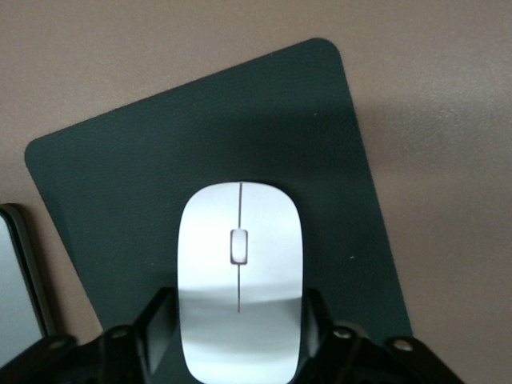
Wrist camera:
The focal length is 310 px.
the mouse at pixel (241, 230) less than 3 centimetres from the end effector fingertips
No
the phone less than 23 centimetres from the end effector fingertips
Yes
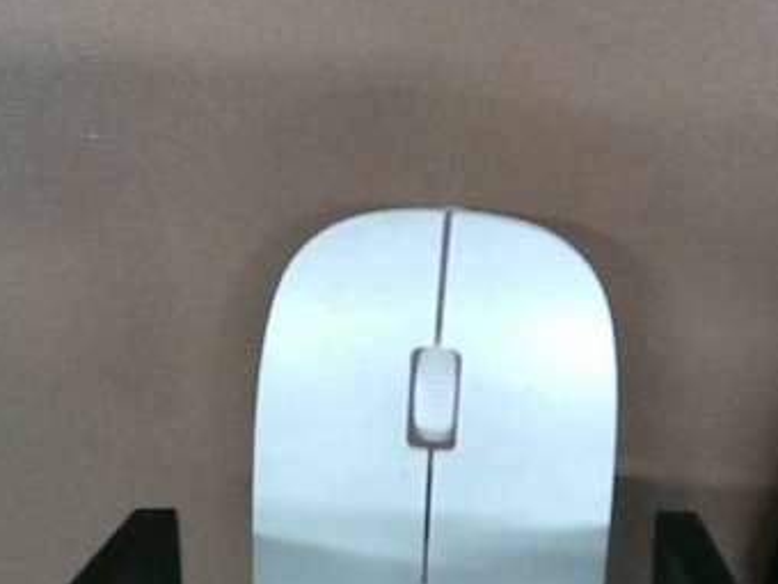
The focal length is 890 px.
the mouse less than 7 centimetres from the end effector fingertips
Yes
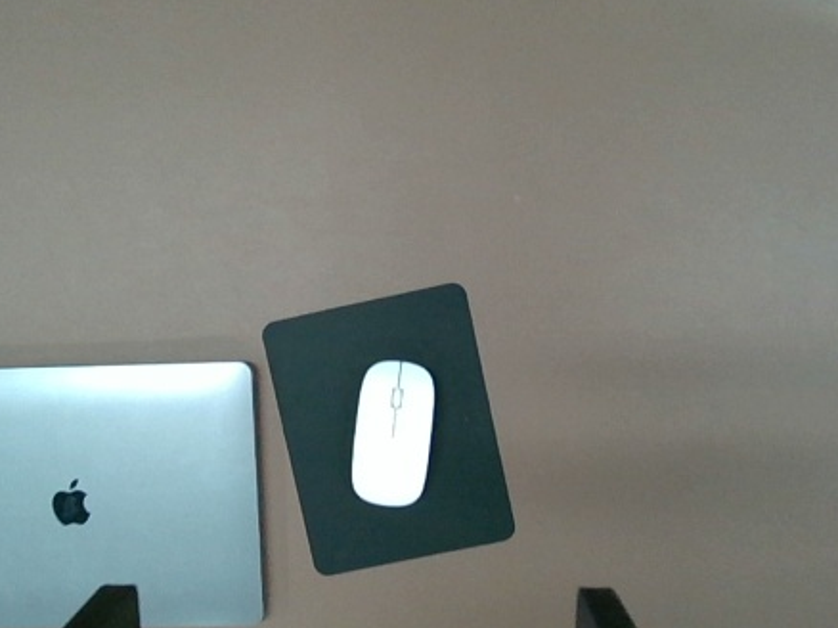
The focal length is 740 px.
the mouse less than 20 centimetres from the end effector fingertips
No
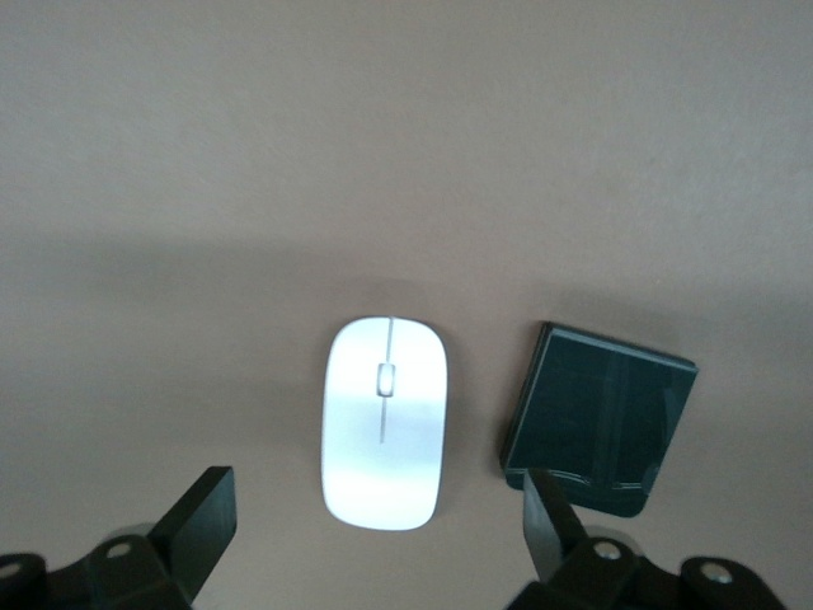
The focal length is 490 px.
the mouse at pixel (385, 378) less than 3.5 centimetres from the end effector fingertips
No
